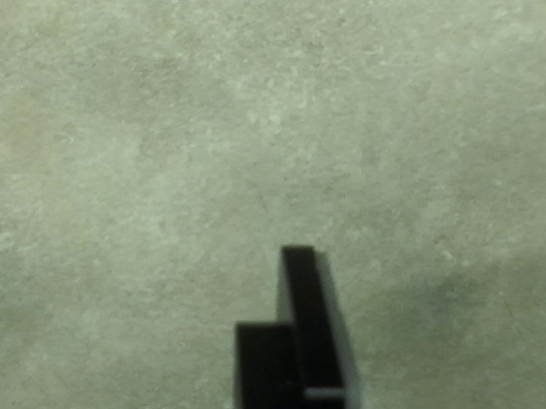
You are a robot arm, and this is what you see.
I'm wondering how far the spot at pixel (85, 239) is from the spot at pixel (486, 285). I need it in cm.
11.2 cm
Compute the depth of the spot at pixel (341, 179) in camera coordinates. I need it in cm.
24.8 cm
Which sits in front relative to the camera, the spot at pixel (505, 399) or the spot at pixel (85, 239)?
the spot at pixel (85, 239)
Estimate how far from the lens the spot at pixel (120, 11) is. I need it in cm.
22.2 cm
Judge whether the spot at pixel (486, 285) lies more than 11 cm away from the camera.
yes
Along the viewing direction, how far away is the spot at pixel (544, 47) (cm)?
23.7 cm
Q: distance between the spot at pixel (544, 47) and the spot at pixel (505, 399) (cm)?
11.0 cm
